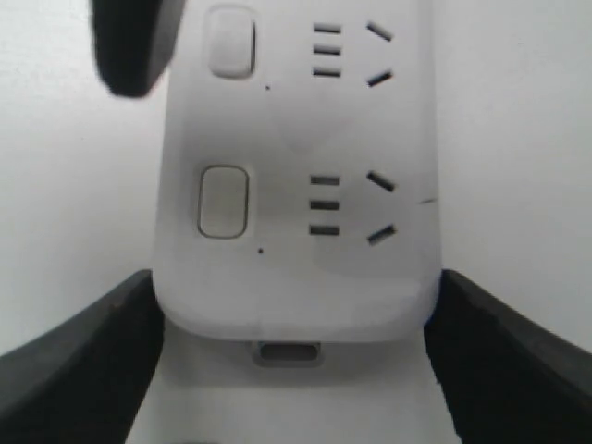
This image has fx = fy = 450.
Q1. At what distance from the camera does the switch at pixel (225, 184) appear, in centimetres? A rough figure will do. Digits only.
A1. 11

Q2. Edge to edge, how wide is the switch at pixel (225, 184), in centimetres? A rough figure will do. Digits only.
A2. 1

